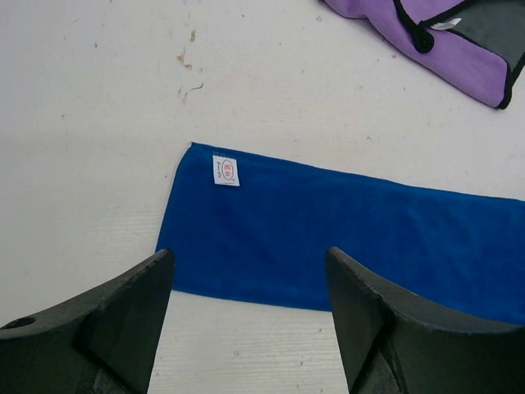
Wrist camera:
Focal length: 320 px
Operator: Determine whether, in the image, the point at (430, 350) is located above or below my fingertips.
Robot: The point at (430, 350) appears below the fingertips in the image.
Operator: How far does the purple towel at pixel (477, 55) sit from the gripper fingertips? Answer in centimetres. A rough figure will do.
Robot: 45 cm.
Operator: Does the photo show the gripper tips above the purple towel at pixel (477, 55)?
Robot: No.
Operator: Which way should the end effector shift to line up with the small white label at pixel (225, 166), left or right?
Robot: Left, that's it.
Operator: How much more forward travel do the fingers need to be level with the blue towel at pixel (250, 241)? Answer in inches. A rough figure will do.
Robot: About 4 in, forward only.
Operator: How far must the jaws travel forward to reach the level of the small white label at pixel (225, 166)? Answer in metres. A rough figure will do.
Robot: About 0.17 m, forward only.
